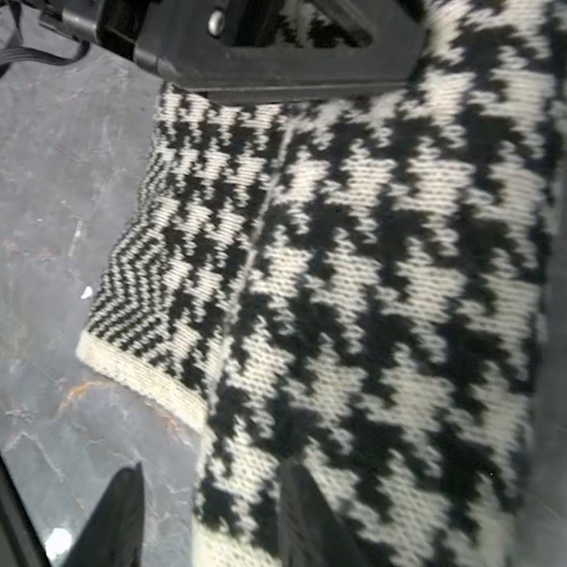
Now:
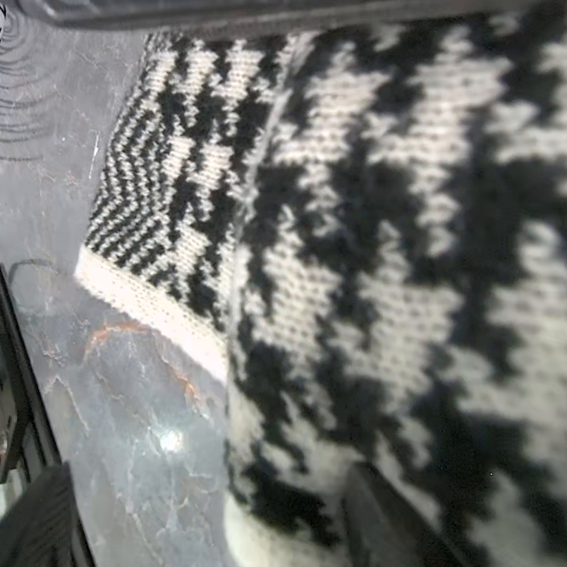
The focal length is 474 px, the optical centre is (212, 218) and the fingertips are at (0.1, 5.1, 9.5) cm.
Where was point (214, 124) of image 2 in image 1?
[208, 256]
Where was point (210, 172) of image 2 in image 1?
[204, 289]
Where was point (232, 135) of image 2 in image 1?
[222, 266]
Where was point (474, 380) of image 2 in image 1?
[374, 407]
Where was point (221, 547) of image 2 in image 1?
[191, 546]
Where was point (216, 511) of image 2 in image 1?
[189, 518]
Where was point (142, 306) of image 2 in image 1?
[142, 380]
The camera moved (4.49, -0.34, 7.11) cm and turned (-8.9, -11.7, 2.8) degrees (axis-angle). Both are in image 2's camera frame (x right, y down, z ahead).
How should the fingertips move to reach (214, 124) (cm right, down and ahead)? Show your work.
Match in image 1: (208, 256)
Lens distortion: small
Corrected for the turn = (208, 256) rotated by (8.9, 11.7, -2.8) degrees = (306, 180)
Parallax in x = 306 - 214 = 92 px
Pixels from centre = 306 - 212 = 94 px
Depth = (focal length * move right - pixels from centre * move ahead) / parallax = (474 * 4.49 - 94 * 7.11) / 92 = (2128.26 - 668.34) / 92 = 1459.92 / 92 = 15.9 cm
Right of the camera: about 0.1 cm
Down from the camera: about -2.9 cm
From the fingertips = (right, down, depth) - fingertips = (0.1, -2.9, 15.9) - (0.1, 5.1, 9.5) = (0.0, -8.0, 6.4) cm
If I closed now, would that point be between the fingertips? no
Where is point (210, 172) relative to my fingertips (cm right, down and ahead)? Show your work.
Match in image 1: (204, 289)
Lens distortion: small
Corrected for the turn = (204, 289) rotated by (8.9, 11.7, -2.8) degrees = (303, 213)
Parallax in x = 303 - 210 = 93 px
Pixels from centre = 303 - 212 = 91 px
Depth = (focal length * move right - pixels from centre * move ahead) / parallax = (474 * 4.49 - 91 * 7.11) / 93 = (2128.26 - 647.01) / 93 = 1481.25 / 93 = 15.9 cm
Right of the camera = (x - centre x) * depth / focal length = (210 - 212) * 15.9 / 474 = -0.1 cm
Down from the camera = (y - centre y) * depth / focal length = (172 - 218) * 15.9 / 474 = -1.5 cm
From the fingertips = (right, down, depth) - fingertips = (-0.1, -1.5, 15.9) - (0.1, 5.1, 9.5) = (-0.2, -6.6, 6.4) cm
If I closed now, would that point be between the fingertips? no
